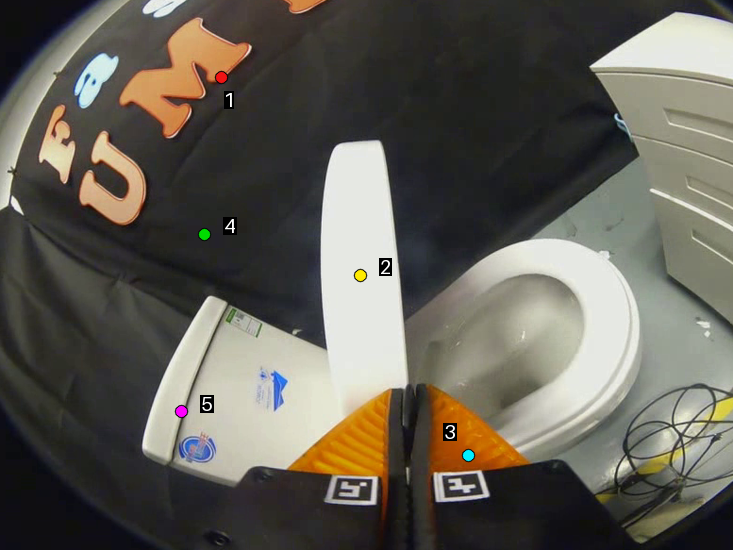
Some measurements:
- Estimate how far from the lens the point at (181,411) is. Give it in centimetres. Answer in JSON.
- {"estimate_cm": 32.0}
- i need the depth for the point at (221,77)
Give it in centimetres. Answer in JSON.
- {"estimate_cm": 66.1}
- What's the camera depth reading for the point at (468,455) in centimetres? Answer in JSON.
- {"estimate_cm": 8.2}
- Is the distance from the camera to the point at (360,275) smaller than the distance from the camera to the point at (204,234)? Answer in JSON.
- {"estimate": true}
